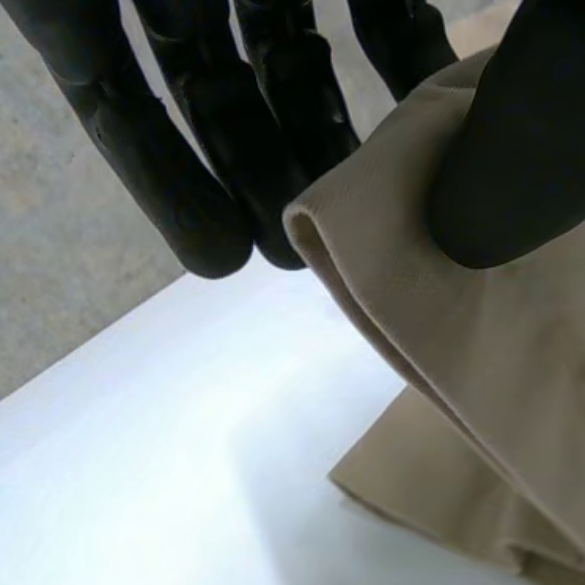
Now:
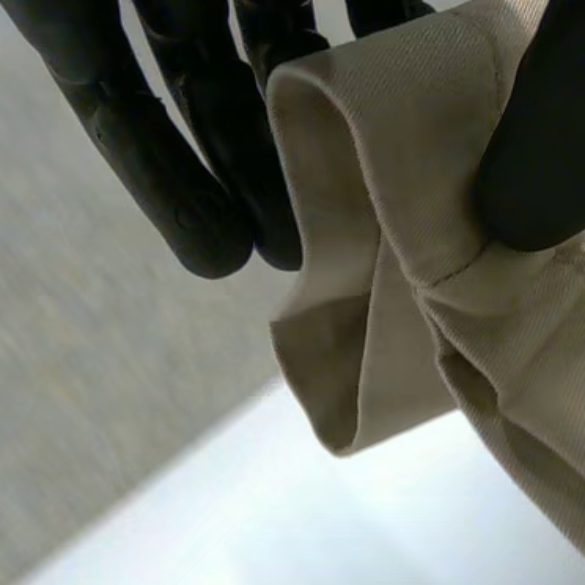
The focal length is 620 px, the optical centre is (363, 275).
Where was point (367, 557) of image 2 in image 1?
[339, 364]
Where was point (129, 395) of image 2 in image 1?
[96, 215]
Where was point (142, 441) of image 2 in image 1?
[112, 270]
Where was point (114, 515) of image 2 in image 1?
[78, 349]
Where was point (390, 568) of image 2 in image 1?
[365, 372]
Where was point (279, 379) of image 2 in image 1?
hidden
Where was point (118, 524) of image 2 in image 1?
[81, 356]
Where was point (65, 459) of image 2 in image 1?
[23, 281]
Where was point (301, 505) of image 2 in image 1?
[273, 322]
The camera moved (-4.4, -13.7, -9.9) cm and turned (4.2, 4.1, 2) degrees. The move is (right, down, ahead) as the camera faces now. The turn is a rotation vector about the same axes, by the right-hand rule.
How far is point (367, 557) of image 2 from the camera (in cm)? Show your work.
Match in image 1: (339, 364)
Lens distortion: small
Without the rotation = (339, 364) rotated by (-4.2, -4.1, -2) degrees = (298, 413)
Disparity in y = 413 − 557 = -144 px
Pixels from centre = 413 − 275 = 138 px
Depth = (focal length × move down − pixels from centre × move ahead) / disparity = (620 × (-13.7) − 138 × (-9.9)) / (-144) = (-8494 − (-1366.2)) / (-144) = -7127.8 / (-144) = 49.5 cm
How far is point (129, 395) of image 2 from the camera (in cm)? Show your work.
Match in image 1: (96, 215)
Lens distortion: small
Without the rotation = (96, 215) rotated by (-4.2, -4.1, -2) degrees = (42, 270)
Disparity in y = 270 − 395 = -125 px
Pixels from centre = 270 − 275 = -5 px
Depth = (focal length × move down − pixels from centre × move ahead) / disparity = (620 × (-13.7) − (-5) × (-9.9)) / (-125) = (-8494 − 49.5) / (-125) = -8543.5 / (-125) = 68.3 cm
